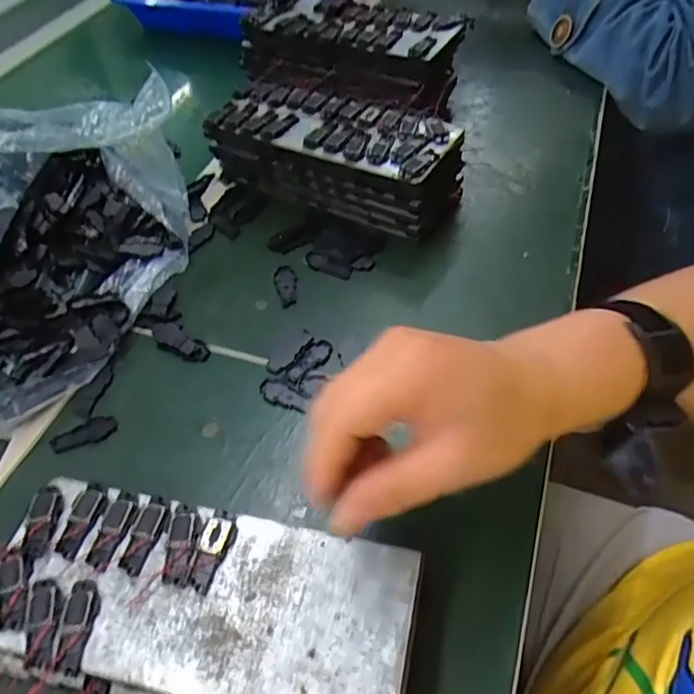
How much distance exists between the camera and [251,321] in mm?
405

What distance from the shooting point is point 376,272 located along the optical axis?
1.410 feet

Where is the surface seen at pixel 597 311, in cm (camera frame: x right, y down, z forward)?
(12.4, -1.8, 28.2)

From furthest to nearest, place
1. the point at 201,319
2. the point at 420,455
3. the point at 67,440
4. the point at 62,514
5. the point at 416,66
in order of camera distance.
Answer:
the point at 416,66
the point at 201,319
the point at 67,440
the point at 62,514
the point at 420,455

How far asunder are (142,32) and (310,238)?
0.568 metres

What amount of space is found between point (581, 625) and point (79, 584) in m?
0.354

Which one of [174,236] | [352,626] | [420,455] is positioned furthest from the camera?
[174,236]

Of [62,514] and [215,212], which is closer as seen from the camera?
[62,514]

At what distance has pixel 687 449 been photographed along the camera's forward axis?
276 millimetres

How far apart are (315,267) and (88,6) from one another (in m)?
0.598

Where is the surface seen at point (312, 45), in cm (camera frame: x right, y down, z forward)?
(-3.1, -27.7, 52.4)

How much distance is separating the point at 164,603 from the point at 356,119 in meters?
0.367

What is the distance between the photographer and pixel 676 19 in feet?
1.682

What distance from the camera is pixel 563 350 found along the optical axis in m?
0.255

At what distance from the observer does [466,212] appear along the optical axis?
0.459 meters

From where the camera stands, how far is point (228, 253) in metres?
0.455

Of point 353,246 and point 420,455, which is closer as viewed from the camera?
point 420,455

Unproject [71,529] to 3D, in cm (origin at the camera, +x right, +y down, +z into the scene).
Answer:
(-13.5, 9.0, 28.1)

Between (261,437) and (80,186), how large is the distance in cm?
31.4

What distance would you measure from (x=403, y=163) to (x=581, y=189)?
0.169 m

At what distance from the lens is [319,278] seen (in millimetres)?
428

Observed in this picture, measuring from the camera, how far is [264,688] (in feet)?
0.767
